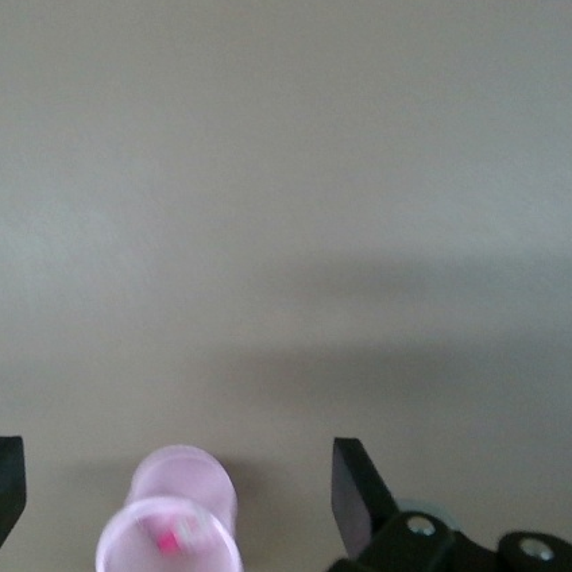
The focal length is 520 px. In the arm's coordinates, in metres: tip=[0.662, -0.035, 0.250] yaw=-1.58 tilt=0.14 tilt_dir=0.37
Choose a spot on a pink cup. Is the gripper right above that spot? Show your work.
Pink cup: at (170, 538)
Spot straight below the gripper: (216, 363)
Offset right in the image ≈ -0.038 m
Offset up in the image ≈ -0.135 m
Image right, in the arm's axes = (cos(yaw), sin(yaw)) = (cos(-1.58), sin(-1.58)) = (-0.009, -1.000)
Image up, in the arm's axes = (-sin(yaw), cos(yaw)) = (1.000, -0.009)
Move = offset right × image right + offset up × image up = -0.038 × (-0.009, -1.000) + (-0.135) × (1.000, -0.009) = (-0.135, 0.039) m
New position = tip + move = (0.662, -0.035) + (-0.135, 0.039) = (0.527, 0.004) m
Length of the move = √((-0.135)² + 0.039²) = 0.141 m
Lined up (within 0.02 m)? 0.141 ≥ 0.02, so no
